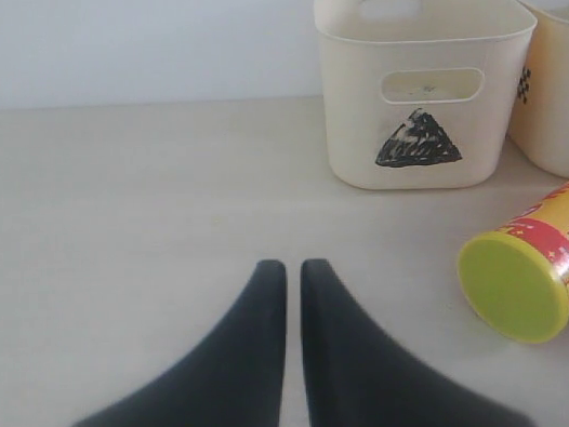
Query: Which is further off, point <209, 81> or point <299, 383>?
Result: Point <209, 81>
Query: Which is further off, point <343, 119> or point <54, 359>?
Result: Point <343, 119>
Query: Which is further off, point <343, 374> or point <534, 207>?
Result: Point <534, 207>
Query: Point <299, 383> from point <43, 423>, distance?
Result: Roughly 26.1 cm
Query: How far is point <43, 423> from me, looking through this camera?
Result: Roughly 31.3 cm
